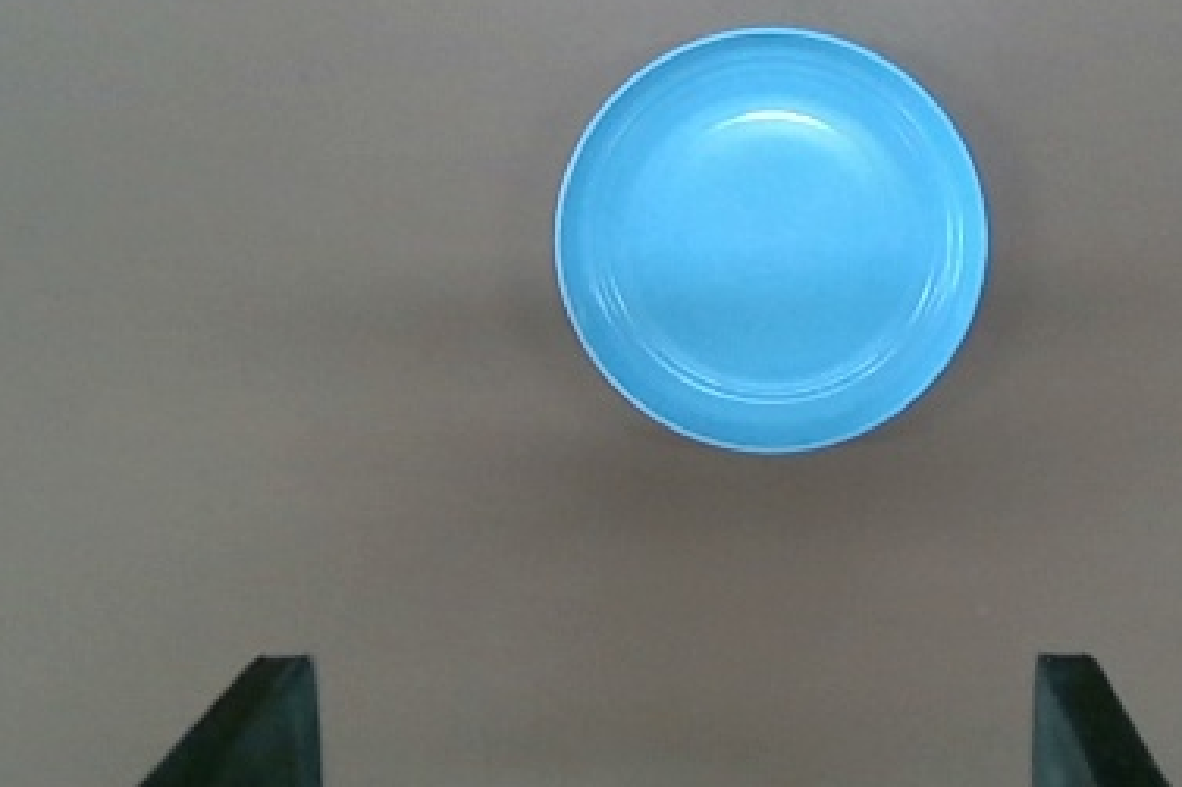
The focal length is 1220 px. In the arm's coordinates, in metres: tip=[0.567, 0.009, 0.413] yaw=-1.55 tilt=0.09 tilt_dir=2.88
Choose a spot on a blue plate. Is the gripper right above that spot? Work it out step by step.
Blue plate: pixel (769, 202)
Going straight down, the gripper lands at: (756, 202)
Gap right in the picture ≈ 0.006 m
Gap up in the picture ≈ 0.000 m
Picture right, in the arm's axes = (cos(yaw), sin(yaw)) = (cos(-1.55), sin(-1.55)) = (0.021, -1.000)
Picture up, in the arm's axes = (-sin(yaw), cos(yaw)) = (1.000, 0.021)
Move = gap right × picture right + gap up × picture up = 0.006 × (0.021, -1.000) + 0.000 × (1.000, 0.021) = (0.000, -0.006) m
Target = tip + move = (0.567, 0.009) + (0.000, -0.006) = (0.567, 0.003) m
Distance to move = √(0.000² + (-0.006)²) = 0.006 m
Lined up (within 0.02 m)? 0.006 < 0.02, so yes
